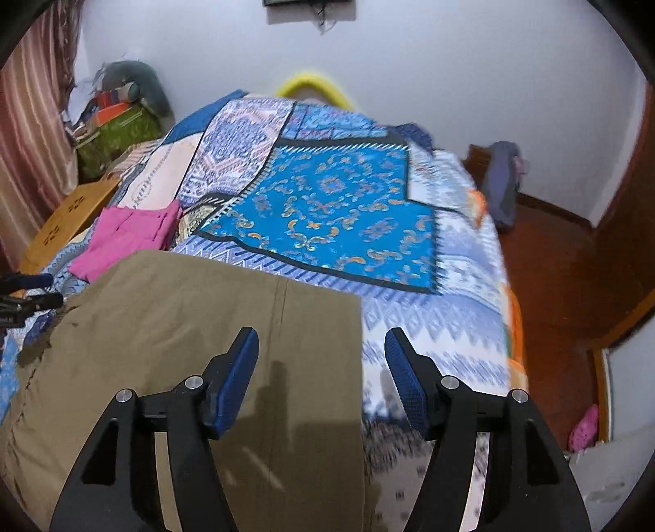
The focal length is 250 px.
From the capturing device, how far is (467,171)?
2.041 ft

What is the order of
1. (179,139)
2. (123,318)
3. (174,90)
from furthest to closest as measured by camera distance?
(174,90) → (179,139) → (123,318)

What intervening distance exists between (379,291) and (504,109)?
1.390m

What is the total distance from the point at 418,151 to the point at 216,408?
43.7cm

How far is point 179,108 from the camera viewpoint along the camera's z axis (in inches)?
46.13

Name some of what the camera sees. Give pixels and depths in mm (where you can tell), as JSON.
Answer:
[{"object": "pink pants", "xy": [126, 242], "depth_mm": 345}, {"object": "wooden floor", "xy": [552, 286]}, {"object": "pink slipper", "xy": [585, 429]}]

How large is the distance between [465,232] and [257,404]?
0.892 ft

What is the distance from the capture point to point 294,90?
3.474 feet

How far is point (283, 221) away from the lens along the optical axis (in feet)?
0.900

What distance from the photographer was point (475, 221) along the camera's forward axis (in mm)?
295

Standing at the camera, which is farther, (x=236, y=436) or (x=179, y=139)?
(x=179, y=139)

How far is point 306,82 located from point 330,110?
31.69 inches

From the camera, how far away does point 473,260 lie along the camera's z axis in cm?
23.3

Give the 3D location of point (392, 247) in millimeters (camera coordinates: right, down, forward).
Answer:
(75, -25, 252)

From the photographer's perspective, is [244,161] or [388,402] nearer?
[388,402]

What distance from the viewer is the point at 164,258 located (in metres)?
0.185

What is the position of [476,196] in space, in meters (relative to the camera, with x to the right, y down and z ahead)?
(0.265, -0.128, 0.356)

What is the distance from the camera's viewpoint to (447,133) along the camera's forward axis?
1.065 meters
